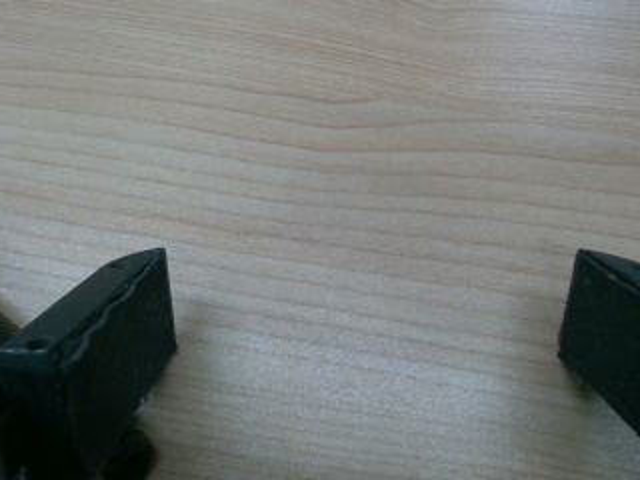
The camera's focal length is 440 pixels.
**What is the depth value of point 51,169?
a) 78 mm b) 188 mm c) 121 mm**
c)

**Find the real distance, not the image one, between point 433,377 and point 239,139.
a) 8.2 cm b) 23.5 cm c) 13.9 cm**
a)

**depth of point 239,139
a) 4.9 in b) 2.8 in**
a)

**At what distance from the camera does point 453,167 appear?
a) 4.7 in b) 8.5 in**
a)

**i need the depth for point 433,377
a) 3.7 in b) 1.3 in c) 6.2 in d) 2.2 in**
a)

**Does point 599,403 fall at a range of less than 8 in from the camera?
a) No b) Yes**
b)

